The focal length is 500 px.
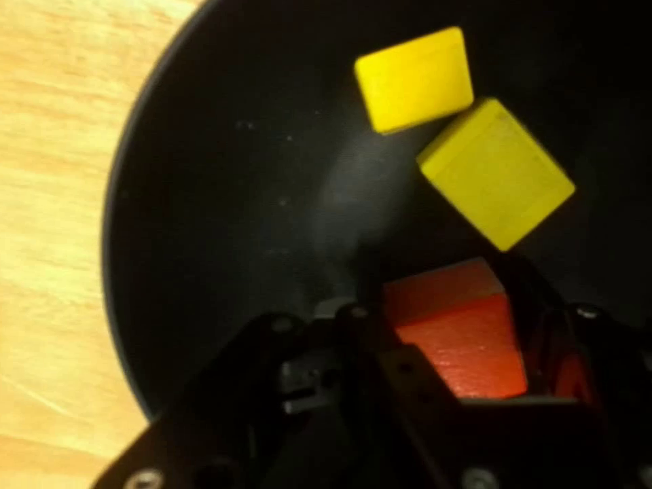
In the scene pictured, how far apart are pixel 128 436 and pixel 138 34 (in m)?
0.159

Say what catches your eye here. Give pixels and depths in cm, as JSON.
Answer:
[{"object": "red block", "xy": [460, 339], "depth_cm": 14.5}]

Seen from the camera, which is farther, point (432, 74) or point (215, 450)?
point (432, 74)

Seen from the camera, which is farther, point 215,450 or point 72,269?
point 72,269

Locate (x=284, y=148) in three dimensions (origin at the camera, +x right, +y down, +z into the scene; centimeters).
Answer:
(-1.2, -2.8, 14.7)

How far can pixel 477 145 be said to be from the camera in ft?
0.435

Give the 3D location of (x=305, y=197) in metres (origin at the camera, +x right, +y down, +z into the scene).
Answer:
(-0.006, -0.015, 0.160)

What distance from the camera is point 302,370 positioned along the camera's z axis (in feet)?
0.375

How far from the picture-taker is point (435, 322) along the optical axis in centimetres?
14.3

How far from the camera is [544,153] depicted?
132 millimetres

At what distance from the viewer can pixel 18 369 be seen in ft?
0.687

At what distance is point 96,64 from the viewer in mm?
163

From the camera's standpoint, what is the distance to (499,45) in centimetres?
13.7

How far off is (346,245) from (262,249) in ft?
0.097

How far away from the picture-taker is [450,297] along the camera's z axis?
14.7cm

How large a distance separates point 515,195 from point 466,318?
38 mm

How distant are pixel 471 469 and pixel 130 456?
0.053 m

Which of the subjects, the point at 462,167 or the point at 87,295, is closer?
the point at 462,167
